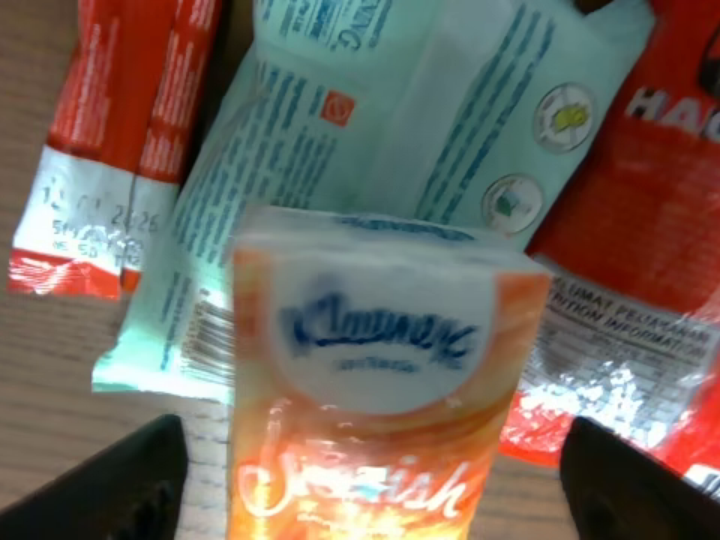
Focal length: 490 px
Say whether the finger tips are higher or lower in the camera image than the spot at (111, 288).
In the camera image, the finger tips appear lower than the spot at (111, 288).

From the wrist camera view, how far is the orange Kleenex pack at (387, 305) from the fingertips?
The orange Kleenex pack at (387, 305) is 35 millimetres away.

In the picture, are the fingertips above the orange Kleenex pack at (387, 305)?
No.

